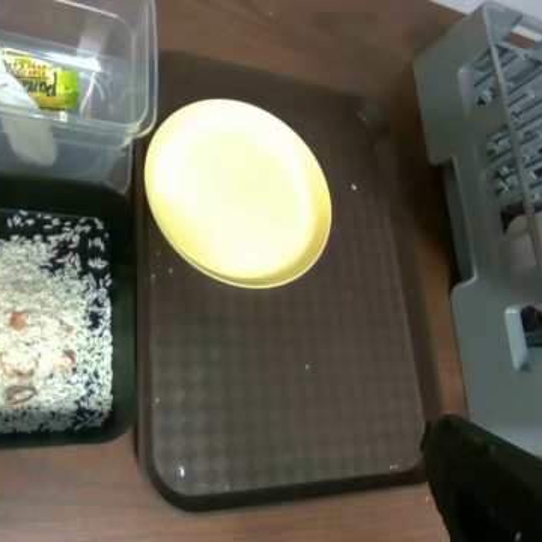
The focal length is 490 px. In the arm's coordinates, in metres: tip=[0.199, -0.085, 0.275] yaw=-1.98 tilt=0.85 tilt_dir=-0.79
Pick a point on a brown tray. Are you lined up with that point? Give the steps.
Brown tray: at (289, 384)
Where the gripper would land if lowered straight down: (43, 434)
Offset right in the picture ≈ 0.201 m
Offset up in the picture ≈ 0.042 m
Picture right, in the arm's axes = (cos(yaw), sin(yaw)) = (cos(-1.98), sin(-1.98)) = (-0.398, -0.917)
Picture up, in the arm's axes = (-sin(yaw), cos(yaw)) = (0.917, -0.398)
Move = offset right × picture right + offset up × picture up = 0.201 × (-0.398, -0.917) + 0.042 × (0.917, -0.398) = (-0.041, -0.201) m
Target = tip + move = (0.199, -0.085) + (-0.041, -0.201) = (0.158, -0.286) m
Distance to move = √((-0.041)² + (-0.201)²) = 0.205 m
Lined up (within 0.02 m)? 0.205 ≥ 0.02, so no
